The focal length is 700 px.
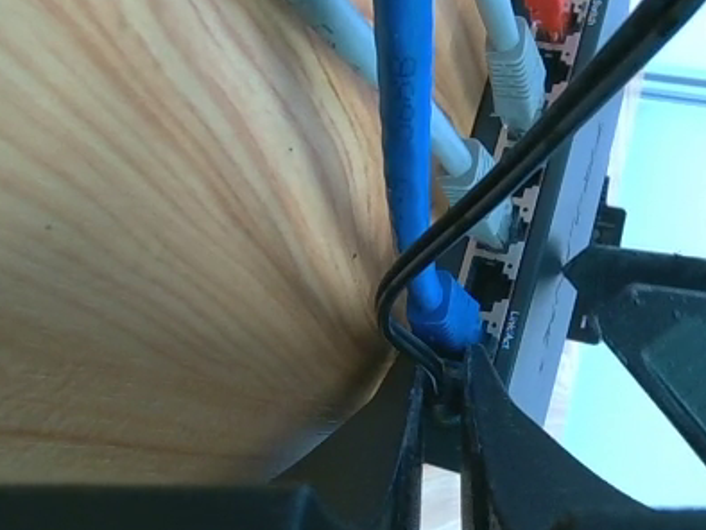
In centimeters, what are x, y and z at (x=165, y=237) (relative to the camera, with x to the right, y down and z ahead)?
(-2.0, -0.3, 7.9)

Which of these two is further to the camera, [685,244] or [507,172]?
[685,244]

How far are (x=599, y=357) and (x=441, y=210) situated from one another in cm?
61.0

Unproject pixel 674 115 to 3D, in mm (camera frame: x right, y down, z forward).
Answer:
(358, -168, 741)

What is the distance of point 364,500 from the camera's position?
73 mm

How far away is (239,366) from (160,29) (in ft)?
0.149

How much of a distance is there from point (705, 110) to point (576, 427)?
37.7cm

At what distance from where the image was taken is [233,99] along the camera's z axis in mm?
85

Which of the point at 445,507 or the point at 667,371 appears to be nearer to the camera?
the point at 667,371

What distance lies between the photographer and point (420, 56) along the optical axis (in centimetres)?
8.3

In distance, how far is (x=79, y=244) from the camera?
0.068 m

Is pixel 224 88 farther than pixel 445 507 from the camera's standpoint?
No

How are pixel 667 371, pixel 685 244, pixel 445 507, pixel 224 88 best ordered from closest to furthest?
1. pixel 224 88
2. pixel 667 371
3. pixel 445 507
4. pixel 685 244

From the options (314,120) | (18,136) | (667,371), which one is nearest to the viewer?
(18,136)

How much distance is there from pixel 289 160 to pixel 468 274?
0.074 meters

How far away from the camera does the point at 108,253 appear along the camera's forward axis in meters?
0.072

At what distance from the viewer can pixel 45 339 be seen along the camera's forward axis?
0.220ft

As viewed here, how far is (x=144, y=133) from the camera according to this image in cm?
7.3

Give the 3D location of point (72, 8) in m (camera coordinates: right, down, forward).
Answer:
(-0.023, -0.022, 0.062)

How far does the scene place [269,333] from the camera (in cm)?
10.3

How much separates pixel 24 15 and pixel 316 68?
0.155ft

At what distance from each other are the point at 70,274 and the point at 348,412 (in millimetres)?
80

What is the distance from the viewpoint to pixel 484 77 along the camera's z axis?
0.175 m
